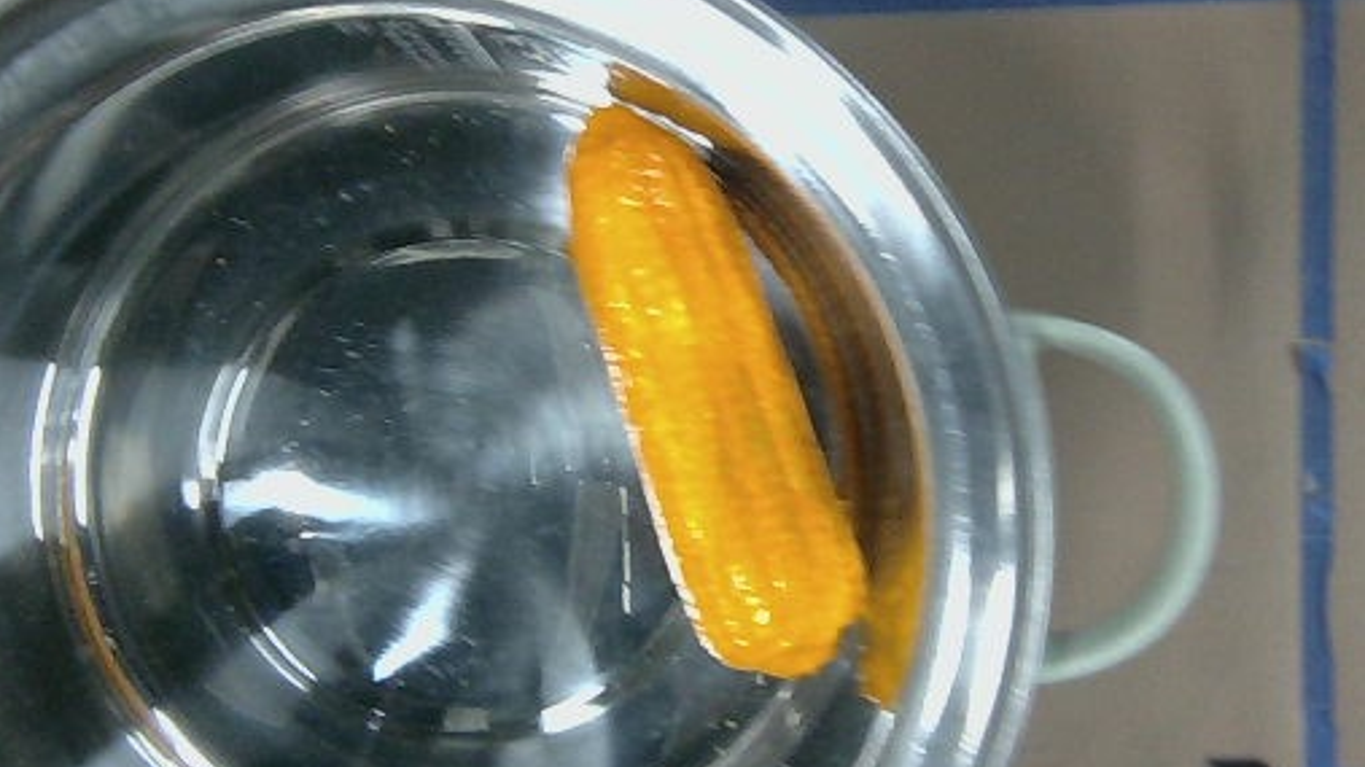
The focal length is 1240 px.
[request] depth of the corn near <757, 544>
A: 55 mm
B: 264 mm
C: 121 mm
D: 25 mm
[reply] B: 264 mm
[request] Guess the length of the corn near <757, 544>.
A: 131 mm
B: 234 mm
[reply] A: 131 mm
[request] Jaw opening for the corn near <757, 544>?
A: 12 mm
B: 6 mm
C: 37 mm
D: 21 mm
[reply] C: 37 mm
